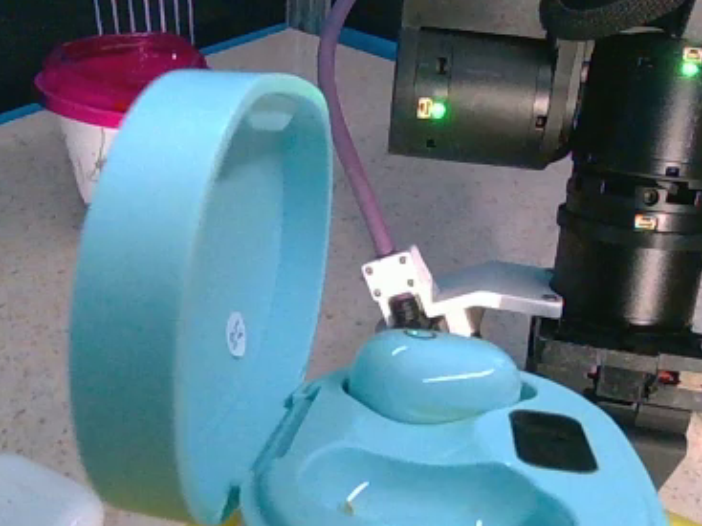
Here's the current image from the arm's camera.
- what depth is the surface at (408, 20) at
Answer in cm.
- 24.2cm
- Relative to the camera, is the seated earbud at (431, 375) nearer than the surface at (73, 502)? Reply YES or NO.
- YES
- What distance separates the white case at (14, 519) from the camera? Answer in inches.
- 11.5in
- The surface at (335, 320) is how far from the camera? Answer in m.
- 0.427m
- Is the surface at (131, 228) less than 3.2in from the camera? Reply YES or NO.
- YES
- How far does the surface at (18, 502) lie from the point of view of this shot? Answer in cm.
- 29.7cm
